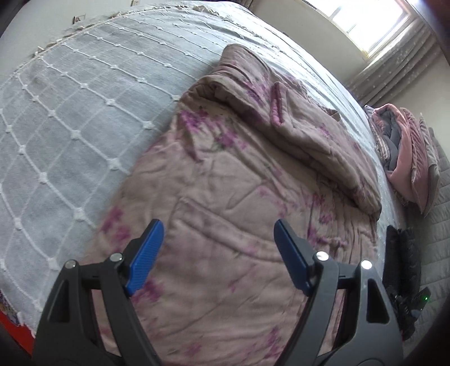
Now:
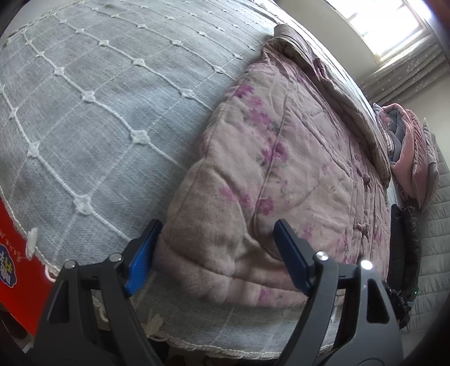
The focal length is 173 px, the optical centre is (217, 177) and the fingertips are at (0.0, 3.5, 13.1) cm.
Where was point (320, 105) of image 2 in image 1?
[258, 174]
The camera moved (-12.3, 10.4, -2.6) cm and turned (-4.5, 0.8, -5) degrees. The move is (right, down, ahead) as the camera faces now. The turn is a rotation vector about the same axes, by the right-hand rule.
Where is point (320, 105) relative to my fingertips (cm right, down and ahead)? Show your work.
Match in image 1: (258, 174)
Lens distortion: too large to triangulate
Depth: about 23.7 cm
Right of the camera: about 17.5 cm
Down from the camera: about -12.2 cm
From the fingertips = (right, down, depth) - fingertips = (17.5, -12.2, 23.7) - (0.0, 3.5, 13.1) = (17.5, -15.7, 10.6) cm
Is that point where the fingertips would close? no
